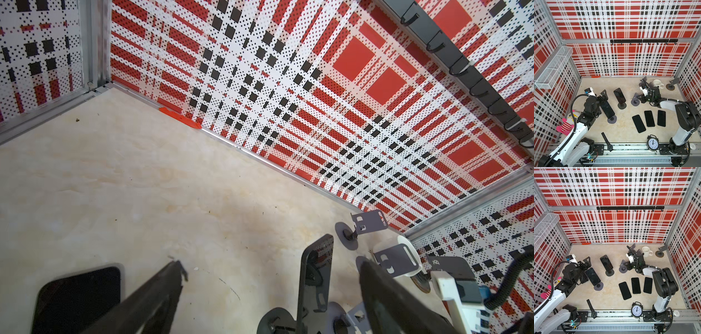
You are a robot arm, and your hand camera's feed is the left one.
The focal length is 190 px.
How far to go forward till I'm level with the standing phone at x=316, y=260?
9.9 centimetres
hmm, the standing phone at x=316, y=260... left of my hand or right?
right
